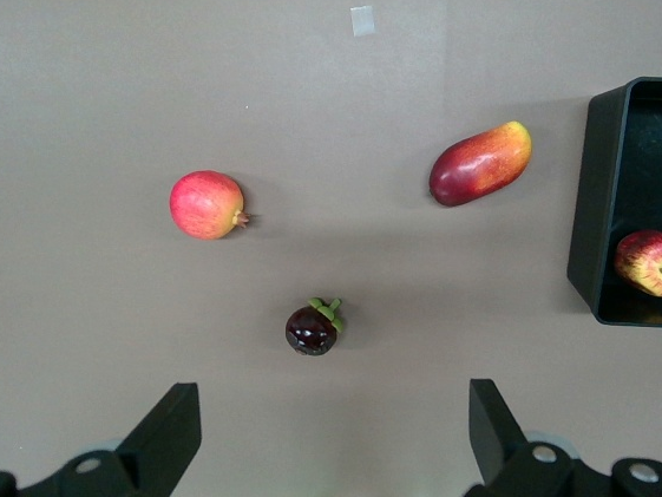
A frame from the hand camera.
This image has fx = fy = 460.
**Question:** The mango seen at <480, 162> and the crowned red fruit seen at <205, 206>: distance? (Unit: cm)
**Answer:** Somewhere around 29.0 centimetres.

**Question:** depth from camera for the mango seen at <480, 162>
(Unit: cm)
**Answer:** Roughly 46.9 centimetres.

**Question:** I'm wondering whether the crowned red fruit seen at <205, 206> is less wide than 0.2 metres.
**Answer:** yes

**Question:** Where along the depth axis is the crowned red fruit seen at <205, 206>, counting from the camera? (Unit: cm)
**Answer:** Roughly 48.1 centimetres.

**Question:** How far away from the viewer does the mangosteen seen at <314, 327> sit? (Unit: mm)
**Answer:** Close to 517 millimetres.

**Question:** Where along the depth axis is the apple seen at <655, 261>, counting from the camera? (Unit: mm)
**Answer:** The apple seen at <655, 261> sits about 480 millimetres away.

